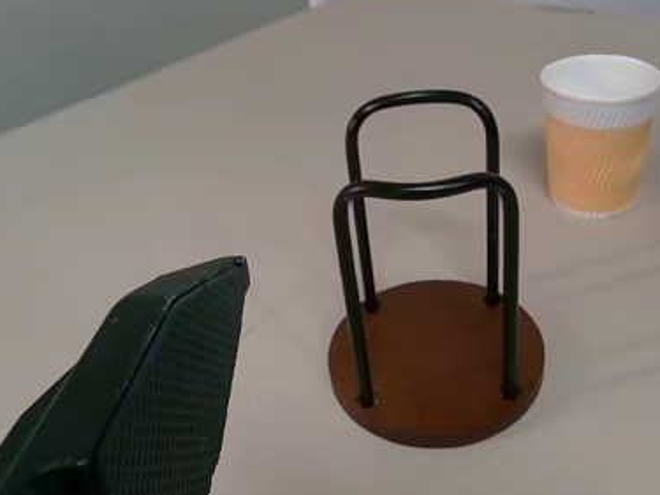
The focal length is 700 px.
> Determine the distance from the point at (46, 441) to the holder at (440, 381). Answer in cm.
about 26.4 cm
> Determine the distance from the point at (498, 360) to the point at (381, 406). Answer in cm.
about 5.9 cm
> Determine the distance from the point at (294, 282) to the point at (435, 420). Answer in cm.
about 12.8 cm
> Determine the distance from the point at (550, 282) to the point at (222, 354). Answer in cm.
about 30.6 cm
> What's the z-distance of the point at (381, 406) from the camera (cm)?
about 30.9 cm
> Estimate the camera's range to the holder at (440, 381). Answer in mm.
about 315 mm
